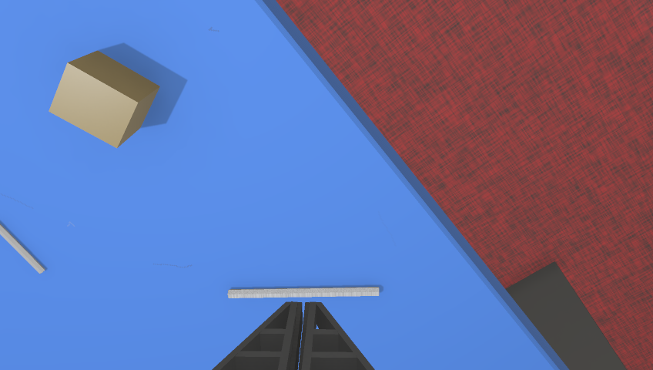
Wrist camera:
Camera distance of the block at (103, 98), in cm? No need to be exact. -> roughly 19 centimeters
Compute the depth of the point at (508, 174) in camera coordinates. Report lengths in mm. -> roughly 1005 millimeters
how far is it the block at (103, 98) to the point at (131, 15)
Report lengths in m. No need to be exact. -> roughly 0.04 meters
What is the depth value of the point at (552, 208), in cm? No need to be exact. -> roughly 103 centimeters
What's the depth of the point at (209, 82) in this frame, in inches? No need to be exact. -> roughly 8 inches
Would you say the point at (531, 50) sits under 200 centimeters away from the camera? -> yes
